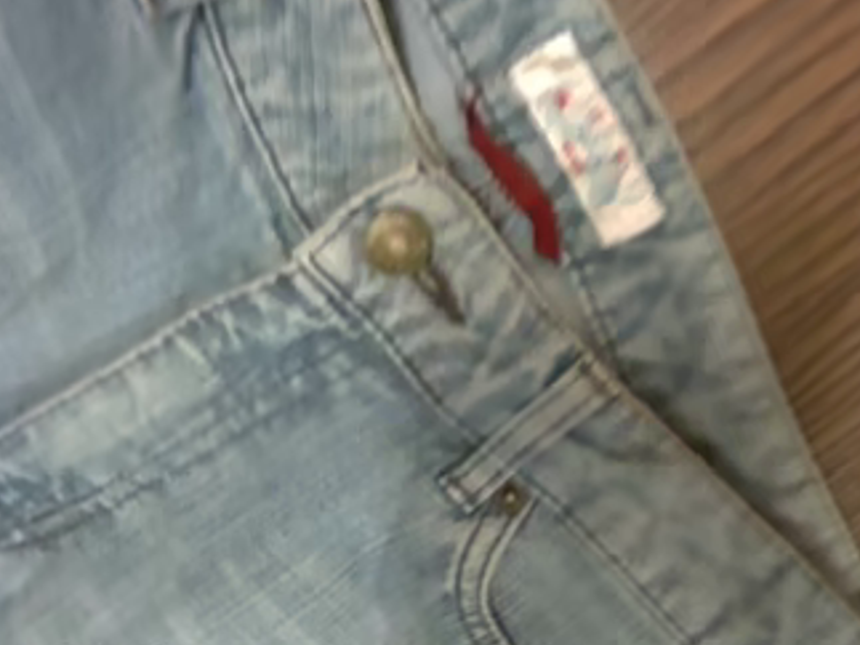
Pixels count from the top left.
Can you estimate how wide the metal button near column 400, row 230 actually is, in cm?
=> approx. 1.8 cm
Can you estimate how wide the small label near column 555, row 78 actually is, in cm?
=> approx. 1.8 cm
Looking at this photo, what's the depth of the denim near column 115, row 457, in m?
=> approx. 0.254 m
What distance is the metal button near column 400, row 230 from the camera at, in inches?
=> approx. 9.2 in
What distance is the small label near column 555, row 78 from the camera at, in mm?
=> approx. 221 mm
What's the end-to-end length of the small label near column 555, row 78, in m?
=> approx. 0.053 m
